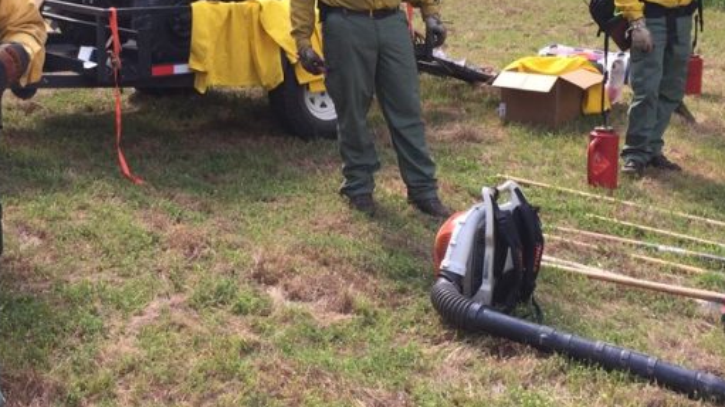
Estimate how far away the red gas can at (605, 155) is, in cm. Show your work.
Edges: (604, 126), (601, 189)
Real size ≈ 37.9 cm
Size in the image = √((604 - 601)² + (189 - 126)²) = 63 px
Focal length ≈ 1050 px
Distance from the camera = focal length · real size / size in the image = 1050 · 37.9 / 63 = 631.7 cm
